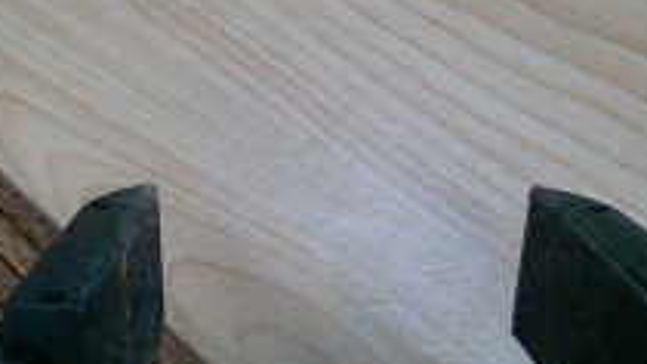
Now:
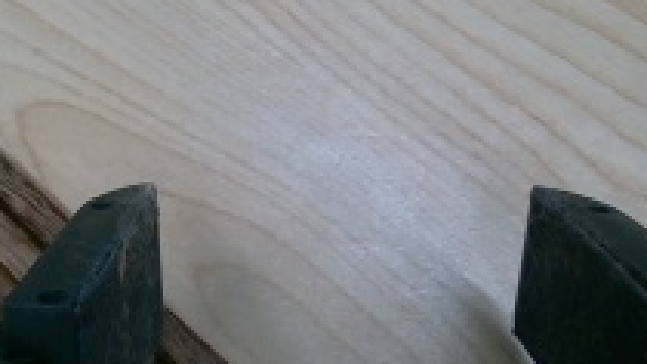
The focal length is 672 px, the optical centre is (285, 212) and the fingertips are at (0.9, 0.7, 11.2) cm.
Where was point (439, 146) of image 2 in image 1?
[451, 216]
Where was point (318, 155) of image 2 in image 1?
[343, 227]
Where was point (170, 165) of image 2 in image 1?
[214, 239]
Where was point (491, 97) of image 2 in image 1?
[497, 169]
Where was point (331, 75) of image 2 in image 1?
[353, 155]
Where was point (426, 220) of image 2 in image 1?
[441, 283]
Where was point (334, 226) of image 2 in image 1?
[358, 290]
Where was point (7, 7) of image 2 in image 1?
[70, 105]
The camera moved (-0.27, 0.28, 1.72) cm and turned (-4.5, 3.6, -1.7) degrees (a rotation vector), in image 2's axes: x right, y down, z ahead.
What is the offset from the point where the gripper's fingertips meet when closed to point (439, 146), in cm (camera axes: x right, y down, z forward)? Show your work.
In image 1: (451, 216)
Lens distortion: small
With the camera's turn undone = (451, 216) rotated by (4.5, -3.6, 1.7) degrees = (408, 168)
Disparity in x = 408 - 439 = -31 px
Pixels from centre = 408 - 285 = 123 px
Depth = (focal length * move right - pixels from centre * move ahead) / disparity = (672 * (-0.27) - 123 * 1.72) / (-31) = (-181.44 - 211.56) / (-31) = -393 / (-31) = 12.7 cm
Right of the camera = (x - centre x) * depth / focal length = (439 - 285) * 12.7 / 672 = 2.9 cm
Down from the camera = (y - centre y) * depth / focal length = (146 - 212) * 12.7 / 672 = -1.2 cm
Offset = (right, down, depth) - fingertips = (2.9, -1.2, 12.7) - (0.9, 0.7, 11.2) = (2.0, -1.9, 1.5) cm
Between the fingers? no
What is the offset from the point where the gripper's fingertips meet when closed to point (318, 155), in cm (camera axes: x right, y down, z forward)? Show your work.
In image 1: (343, 227)
Lens distortion: small
With the camera's turn undone = (343, 227) rotated by (4.5, -3.6, 1.7) degrees = (301, 175)
Disparity in y = 175 - 155 = 20 px
Pixels from centre = 175 - 212 = -37 px
Depth = (focal length * move down - pixels from centre * move ahead) / disparity = (672 * 0.28 - (-37) * 1.72) / 20 = (188.16 - (-63.64)) / 20 = 251.8 / 20 = 12.6 cm
Right of the camera = (x - centre x) * depth / focal length = (318 - 285) * 12.6 / 672 = 0.6 cm
Down from the camera = (y - centre y) * depth / focal length = (155 - 212) * 12.6 / 672 = -1.1 cm
Offset = (right, down, depth) - fingertips = (0.6, -1.1, 12.6) - (0.9, 0.7, 11.2) = (-0.3, -1.8, 1.4) cm
Between the fingers? no
